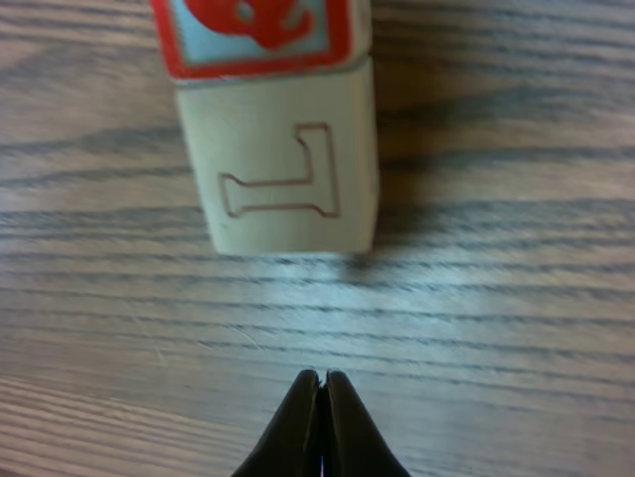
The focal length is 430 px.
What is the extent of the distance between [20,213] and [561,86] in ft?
0.47

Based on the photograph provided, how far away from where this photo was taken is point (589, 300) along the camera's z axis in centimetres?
10.5

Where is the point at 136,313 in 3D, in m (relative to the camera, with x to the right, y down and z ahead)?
(-0.057, 0.023, 0.135)

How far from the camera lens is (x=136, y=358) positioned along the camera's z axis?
5.69 inches

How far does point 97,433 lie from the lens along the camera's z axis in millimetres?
169

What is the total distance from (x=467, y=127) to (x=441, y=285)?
4.0 centimetres

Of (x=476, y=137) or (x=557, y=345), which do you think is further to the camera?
(x=557, y=345)

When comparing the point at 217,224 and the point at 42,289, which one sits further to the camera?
the point at 42,289

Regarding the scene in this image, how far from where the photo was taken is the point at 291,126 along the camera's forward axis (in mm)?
68

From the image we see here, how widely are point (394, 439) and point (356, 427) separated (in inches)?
3.28

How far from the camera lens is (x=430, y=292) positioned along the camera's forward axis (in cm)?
11.2

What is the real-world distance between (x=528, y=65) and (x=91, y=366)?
0.522 ft

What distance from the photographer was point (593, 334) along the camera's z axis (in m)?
0.11

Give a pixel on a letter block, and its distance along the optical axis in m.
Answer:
[278,179], 0.073 m

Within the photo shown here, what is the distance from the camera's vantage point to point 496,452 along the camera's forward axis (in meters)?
0.13

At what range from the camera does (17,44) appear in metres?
0.10

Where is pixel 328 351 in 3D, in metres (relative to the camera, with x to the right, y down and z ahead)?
(0.003, 0.034, 0.128)

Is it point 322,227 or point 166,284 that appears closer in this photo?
point 322,227
